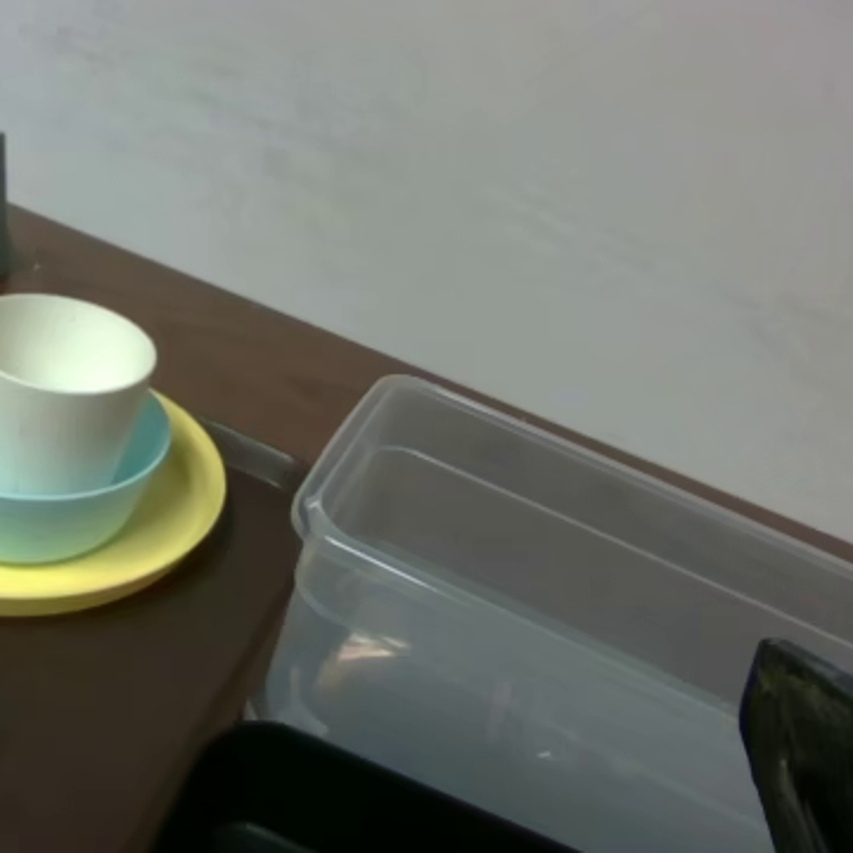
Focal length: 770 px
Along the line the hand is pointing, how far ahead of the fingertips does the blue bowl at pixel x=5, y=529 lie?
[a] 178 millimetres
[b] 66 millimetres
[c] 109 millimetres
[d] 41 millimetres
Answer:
a
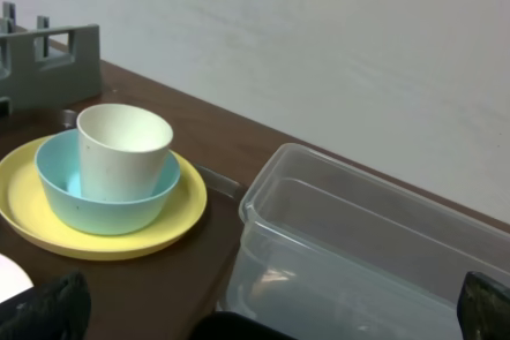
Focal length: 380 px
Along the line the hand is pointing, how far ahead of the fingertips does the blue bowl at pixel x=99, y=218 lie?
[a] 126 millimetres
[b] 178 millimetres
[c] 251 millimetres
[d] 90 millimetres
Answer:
b
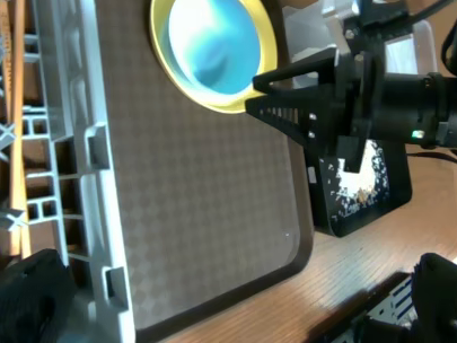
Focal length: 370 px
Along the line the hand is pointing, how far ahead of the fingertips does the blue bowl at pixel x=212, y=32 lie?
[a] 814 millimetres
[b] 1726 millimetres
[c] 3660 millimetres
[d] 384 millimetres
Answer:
d
